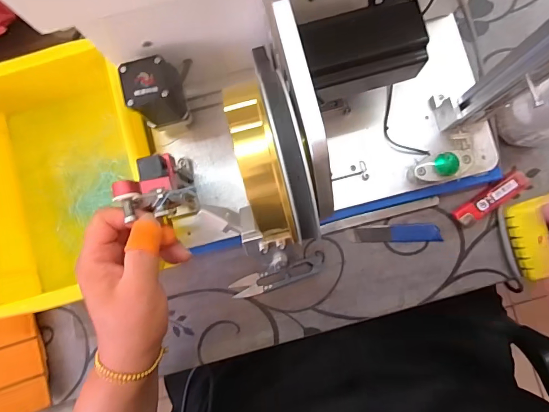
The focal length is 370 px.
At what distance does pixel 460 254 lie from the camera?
404mm

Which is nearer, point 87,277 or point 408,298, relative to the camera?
point 87,277

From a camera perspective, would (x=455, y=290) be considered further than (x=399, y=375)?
Yes

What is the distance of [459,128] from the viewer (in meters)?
0.38

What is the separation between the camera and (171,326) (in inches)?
16.21

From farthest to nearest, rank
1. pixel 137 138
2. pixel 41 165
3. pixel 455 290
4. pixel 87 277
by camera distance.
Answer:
pixel 41 165 → pixel 455 290 → pixel 137 138 → pixel 87 277

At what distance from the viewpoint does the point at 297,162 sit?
0.692 ft

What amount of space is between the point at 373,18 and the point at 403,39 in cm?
3.1

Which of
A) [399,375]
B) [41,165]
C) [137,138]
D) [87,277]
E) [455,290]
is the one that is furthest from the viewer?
[41,165]

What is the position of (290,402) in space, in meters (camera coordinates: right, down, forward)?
(0.013, 0.161, 0.303)

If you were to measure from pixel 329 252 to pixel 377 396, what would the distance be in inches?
6.48

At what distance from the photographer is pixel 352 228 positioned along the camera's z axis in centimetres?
40.8

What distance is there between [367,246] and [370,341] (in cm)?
9.7

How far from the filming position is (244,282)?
0.42 m

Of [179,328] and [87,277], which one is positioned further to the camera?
[179,328]

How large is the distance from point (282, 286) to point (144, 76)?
0.25 metres

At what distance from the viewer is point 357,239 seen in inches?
16.02

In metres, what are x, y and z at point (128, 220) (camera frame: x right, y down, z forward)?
(-0.110, 0.011, 0.279)

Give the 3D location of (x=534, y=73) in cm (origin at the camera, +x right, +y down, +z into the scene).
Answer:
(18.5, -9.4, 26.3)

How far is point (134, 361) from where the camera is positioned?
0.28m

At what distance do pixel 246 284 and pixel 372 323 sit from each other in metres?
0.14

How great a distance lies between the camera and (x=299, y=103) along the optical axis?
211mm

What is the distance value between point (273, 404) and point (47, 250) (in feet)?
1.06
